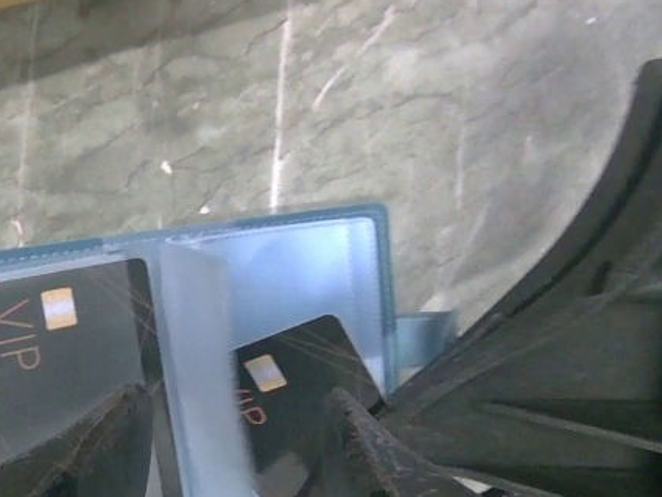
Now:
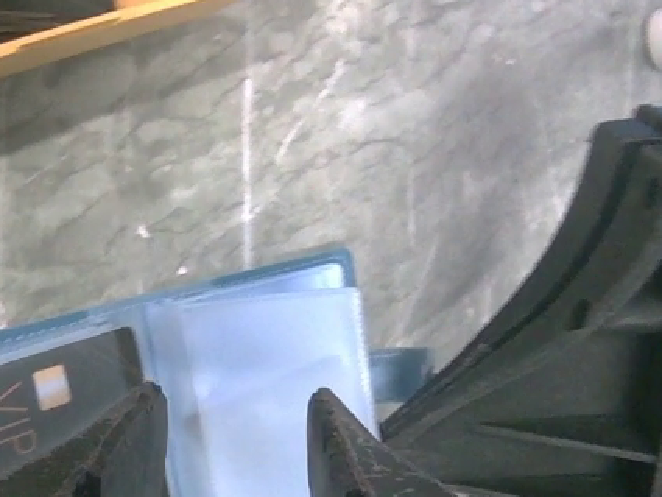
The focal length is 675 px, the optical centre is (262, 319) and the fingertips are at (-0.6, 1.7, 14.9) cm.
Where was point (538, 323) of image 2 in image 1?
[557, 289]
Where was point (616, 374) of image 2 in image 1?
[646, 353]
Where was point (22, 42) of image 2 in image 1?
out of view
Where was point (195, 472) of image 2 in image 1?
[201, 415]
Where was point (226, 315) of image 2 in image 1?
[244, 259]
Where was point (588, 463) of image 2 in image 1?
[613, 455]
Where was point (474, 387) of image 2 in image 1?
[481, 359]
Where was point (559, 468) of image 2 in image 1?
[580, 459]
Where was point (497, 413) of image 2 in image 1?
[508, 391]
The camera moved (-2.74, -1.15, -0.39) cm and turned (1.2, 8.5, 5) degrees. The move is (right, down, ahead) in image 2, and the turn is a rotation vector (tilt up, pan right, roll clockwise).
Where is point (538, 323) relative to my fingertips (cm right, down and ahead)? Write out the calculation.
Match in image 1: (557, 289)
Lens distortion: small
With the camera's turn undone = (557, 289) rotated by (-1.2, -8.5, -5) degrees = (441, 284)
Disparity in x = 441 − 538 = -97 px
Pixels from centre = 441 − 262 = 179 px
Depth = (focal length × move right − pixels from centre × move ahead) / disparity = (675 × (-2.74) − 179 × (-0.39)) / (-97) = (-1849.5 − (-69.81)) / (-97) = -1779.69 / (-97) = 18.3 cm
Right of the camera = (x − centre x) × depth / focal length = (538 − 262) × 18.3 / 675 = 7.5 cm
Down from the camera = (y − centre y) × depth / focal length = (323 − 319) × 18.3 / 675 = 0.1 cm
From the fingertips = (right, down, depth) − fingertips = (7.5, 0.1, 18.3) − (-0.6, 1.7, 14.9) = (8.1, -1.6, 3.4) cm
Between the fingers? no
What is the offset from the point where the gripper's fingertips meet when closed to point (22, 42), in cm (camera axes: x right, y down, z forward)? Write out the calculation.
Match in image 1: out of view, so can't triangulate
Estimated depth ≈ 13.7 cm
Right of the camera = (x − centre x) × depth / focal length = (22 − 262) × 13.7 / 675 = -4.9 cm
Down from the camera = (y − centre y) × depth / focal length = (42 − 319) × 13.7 / 675 = -5.6 cm
From the fingertips = (right, down, depth) − fingertips = (-4.9, -5.6, 13.7) − (-0.6, 1.7, 14.9) = (-4.3, -7.3, -1.2) cm
Between the fingers? no
